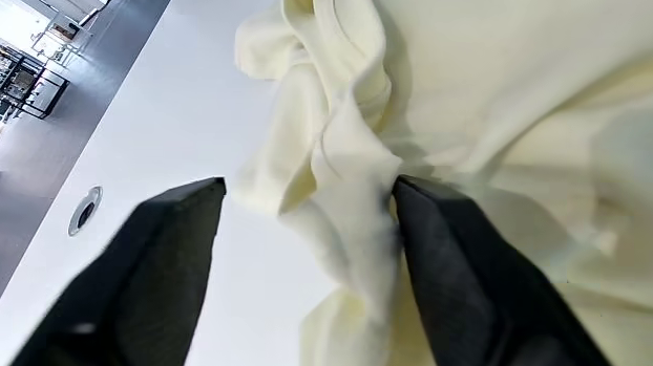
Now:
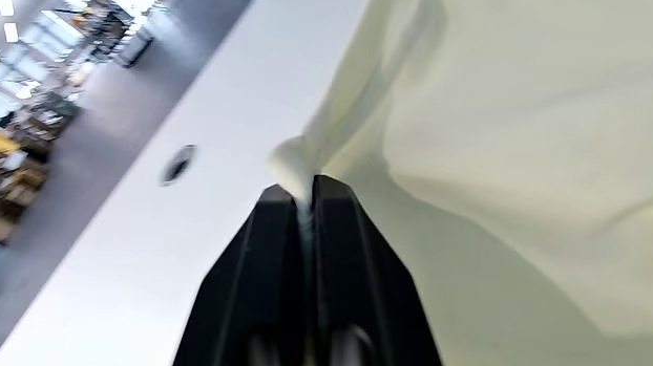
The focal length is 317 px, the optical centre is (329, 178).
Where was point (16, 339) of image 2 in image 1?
out of view
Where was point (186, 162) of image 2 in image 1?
[93, 204]
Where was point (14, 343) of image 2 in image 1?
out of view
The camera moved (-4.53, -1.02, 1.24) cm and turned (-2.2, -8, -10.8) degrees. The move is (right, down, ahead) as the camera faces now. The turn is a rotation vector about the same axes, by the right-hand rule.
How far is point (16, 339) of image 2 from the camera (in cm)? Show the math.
In image 1: out of view, so can't triangulate
Depth ≈ 42.7 cm
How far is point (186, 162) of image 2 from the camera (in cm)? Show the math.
In image 1: (93, 204)
Lens distortion: small
Without the rotation = (93, 204) rotated by (2.2, 8, 10.8) degrees = (156, 153)
Parallax in x = 156 − 186 = -30 px
Pixels from centre = 156 − 329 = -173 px
Depth = (focal length × move right − pixels from centre × move ahead) ÷ parallax = (317 × (-4.53) − (-173) × 1.24) ÷ (-30) = (-1436.01 − (-214.52)) ÷ (-30) = -1221.49 ÷ (-30) = 40.7 cm
